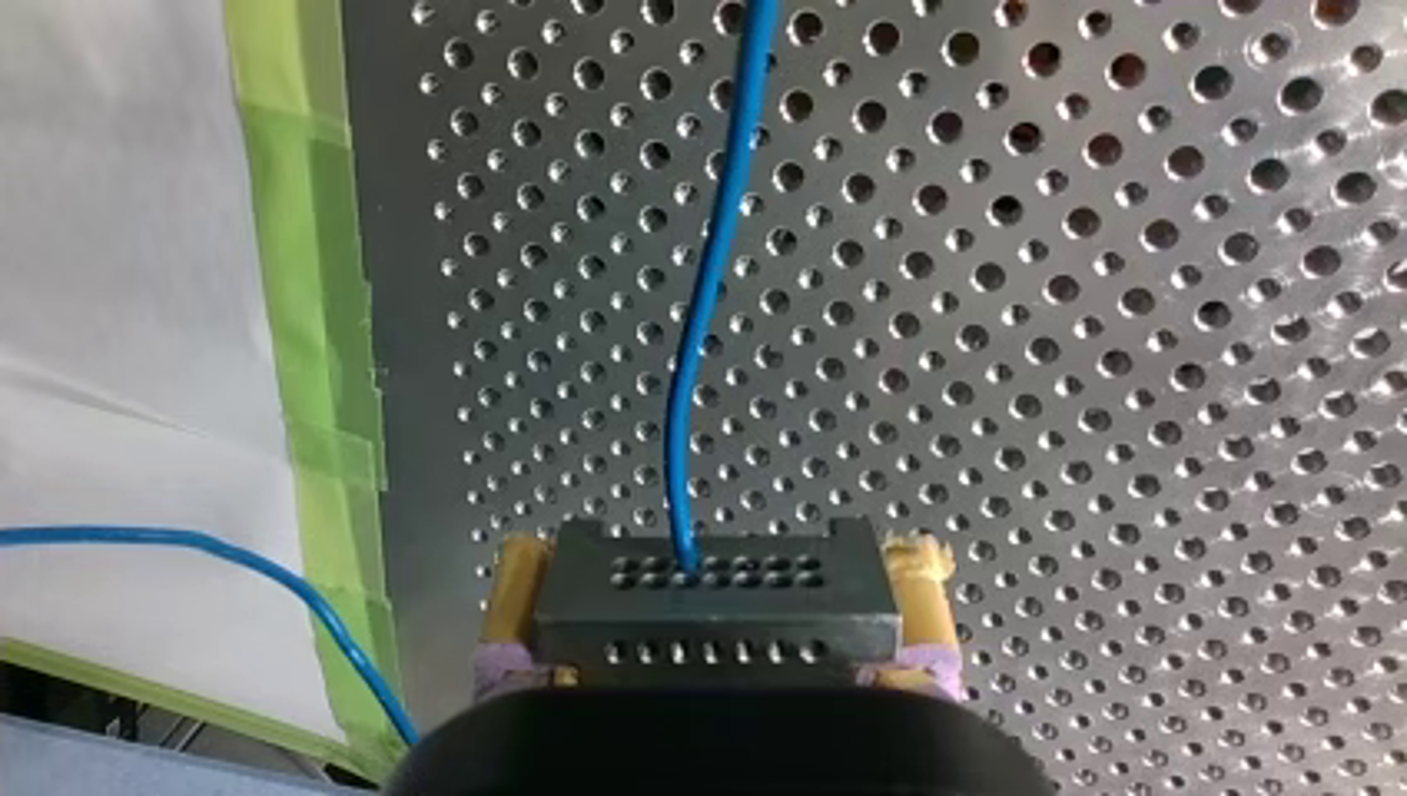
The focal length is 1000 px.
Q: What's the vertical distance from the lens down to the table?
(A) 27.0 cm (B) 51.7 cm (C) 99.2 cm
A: A
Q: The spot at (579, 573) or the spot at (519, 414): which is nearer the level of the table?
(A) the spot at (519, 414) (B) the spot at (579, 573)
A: A
